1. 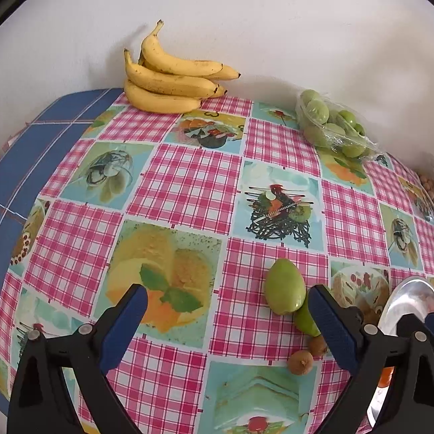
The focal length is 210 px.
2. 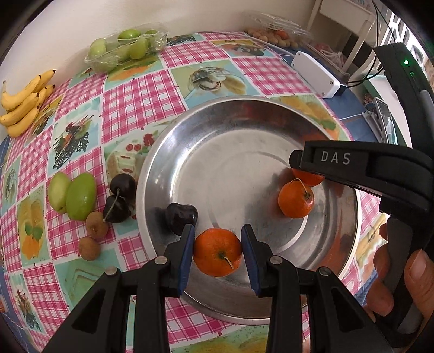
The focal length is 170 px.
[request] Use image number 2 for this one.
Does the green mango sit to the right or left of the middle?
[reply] left
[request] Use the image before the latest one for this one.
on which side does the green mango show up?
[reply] right
